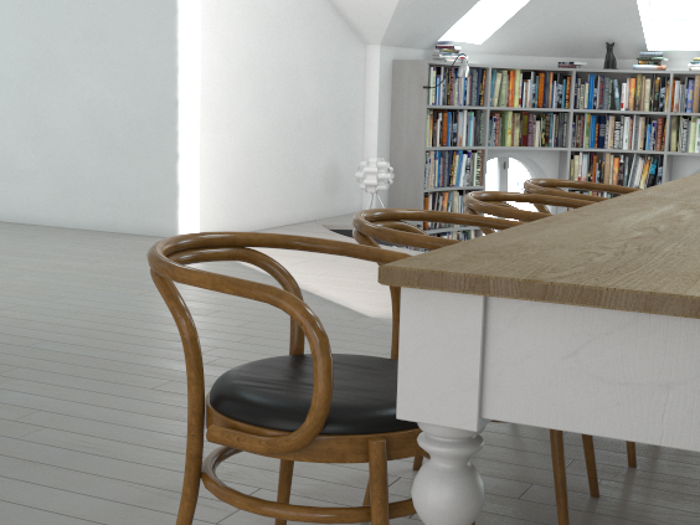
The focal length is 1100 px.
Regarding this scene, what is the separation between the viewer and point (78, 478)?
2.89 metres

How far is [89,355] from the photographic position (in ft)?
14.0

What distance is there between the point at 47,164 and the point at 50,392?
4.82m

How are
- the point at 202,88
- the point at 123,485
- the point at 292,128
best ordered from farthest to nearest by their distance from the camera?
the point at 292,128
the point at 202,88
the point at 123,485

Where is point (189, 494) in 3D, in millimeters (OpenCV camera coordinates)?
(-297, 430, 2026)

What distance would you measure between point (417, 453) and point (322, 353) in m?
0.27

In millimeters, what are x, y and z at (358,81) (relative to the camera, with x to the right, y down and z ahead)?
(72, -1585, 9715)

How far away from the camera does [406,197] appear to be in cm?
1011

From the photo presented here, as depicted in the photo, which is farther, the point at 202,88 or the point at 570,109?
the point at 570,109

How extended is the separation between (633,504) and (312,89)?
21.6ft

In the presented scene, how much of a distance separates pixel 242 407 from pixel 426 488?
0.55 metres

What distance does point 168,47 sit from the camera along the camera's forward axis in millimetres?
7628

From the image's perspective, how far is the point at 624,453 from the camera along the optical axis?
3212 millimetres

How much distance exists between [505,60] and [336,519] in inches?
378

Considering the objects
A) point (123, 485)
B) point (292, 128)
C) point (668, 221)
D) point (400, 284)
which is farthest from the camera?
point (292, 128)

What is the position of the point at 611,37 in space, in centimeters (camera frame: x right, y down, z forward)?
(256, -219, 1081)

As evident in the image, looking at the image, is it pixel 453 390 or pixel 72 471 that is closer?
pixel 453 390

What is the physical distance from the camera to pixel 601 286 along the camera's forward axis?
128 centimetres

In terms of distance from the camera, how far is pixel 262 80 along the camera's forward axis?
326 inches

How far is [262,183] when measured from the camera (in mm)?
8405

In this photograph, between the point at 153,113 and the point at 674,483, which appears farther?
the point at 153,113

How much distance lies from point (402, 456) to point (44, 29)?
693cm

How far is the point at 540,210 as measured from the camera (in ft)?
12.8
